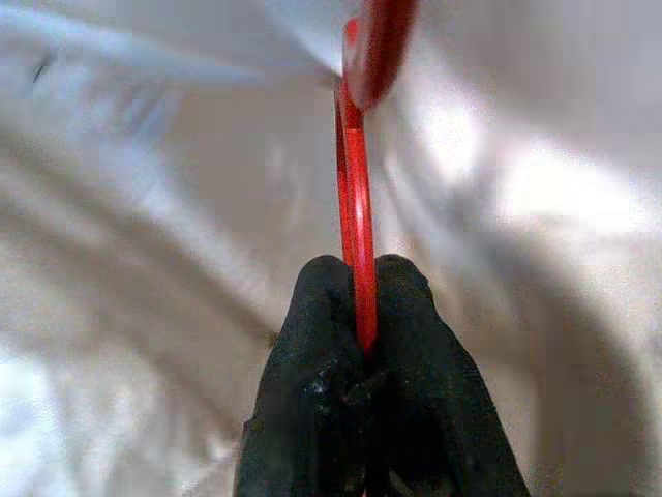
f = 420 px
The point at (422, 321) appears at a camera distance of 3 inches.
The point at (433, 398) appears at a camera distance of 2 inches.
